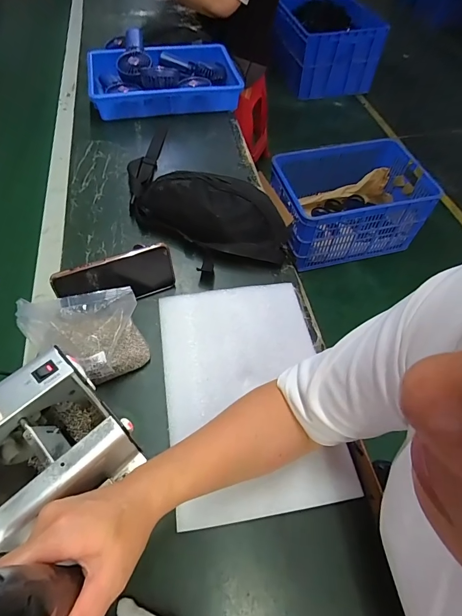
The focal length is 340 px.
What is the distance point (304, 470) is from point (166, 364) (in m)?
0.23

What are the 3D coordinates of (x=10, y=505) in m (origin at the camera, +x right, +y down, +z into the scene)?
(-0.172, 0.154, 0.269)

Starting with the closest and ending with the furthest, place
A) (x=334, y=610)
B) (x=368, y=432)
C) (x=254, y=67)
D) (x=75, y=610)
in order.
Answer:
(x=75, y=610)
(x=368, y=432)
(x=334, y=610)
(x=254, y=67)

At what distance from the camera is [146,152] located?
753mm

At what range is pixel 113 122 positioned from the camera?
82.6 centimetres

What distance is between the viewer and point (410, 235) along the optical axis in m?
1.49

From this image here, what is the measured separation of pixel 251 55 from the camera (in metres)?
1.67

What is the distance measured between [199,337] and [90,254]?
0.837 feet

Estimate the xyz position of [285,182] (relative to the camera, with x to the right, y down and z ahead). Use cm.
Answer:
(21.5, -49.7, 136.7)

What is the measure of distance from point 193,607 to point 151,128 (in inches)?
34.58

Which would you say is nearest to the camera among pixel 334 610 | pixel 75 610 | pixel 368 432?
pixel 75 610

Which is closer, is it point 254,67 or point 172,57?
point 172,57

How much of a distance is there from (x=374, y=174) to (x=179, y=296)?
55.89 inches

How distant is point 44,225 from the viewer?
0.61 m

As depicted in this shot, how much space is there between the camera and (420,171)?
1393 millimetres

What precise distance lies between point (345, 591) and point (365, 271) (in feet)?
4.39

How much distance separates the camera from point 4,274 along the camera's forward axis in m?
1.36

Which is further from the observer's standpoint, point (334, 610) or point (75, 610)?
point (334, 610)

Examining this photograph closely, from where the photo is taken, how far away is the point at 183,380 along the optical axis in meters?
0.47

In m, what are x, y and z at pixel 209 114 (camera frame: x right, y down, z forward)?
(-0.054, -0.482, 0.857)

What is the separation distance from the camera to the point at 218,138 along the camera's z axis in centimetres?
82.4

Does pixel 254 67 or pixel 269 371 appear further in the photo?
pixel 254 67

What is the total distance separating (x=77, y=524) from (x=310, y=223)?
3.921 feet
